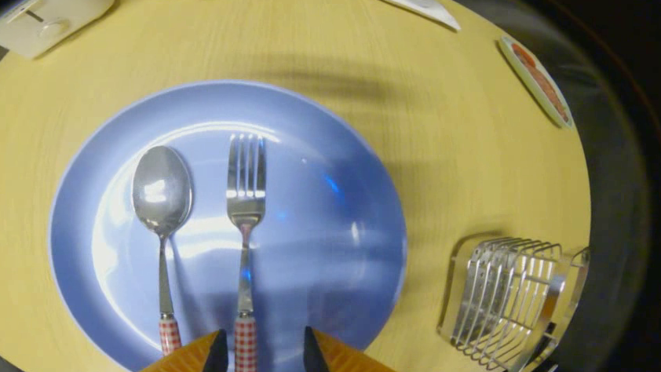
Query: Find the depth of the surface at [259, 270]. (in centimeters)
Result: It's 13.3 cm away.
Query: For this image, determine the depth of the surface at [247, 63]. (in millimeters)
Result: I'd say 162 mm.
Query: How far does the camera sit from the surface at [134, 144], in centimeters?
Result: I'd estimate 11.7 cm.
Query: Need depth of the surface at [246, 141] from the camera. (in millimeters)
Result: Estimated at 141 mm.
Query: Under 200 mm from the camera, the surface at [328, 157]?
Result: Yes
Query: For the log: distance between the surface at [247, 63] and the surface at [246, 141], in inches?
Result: That's roughly 3.1 in.
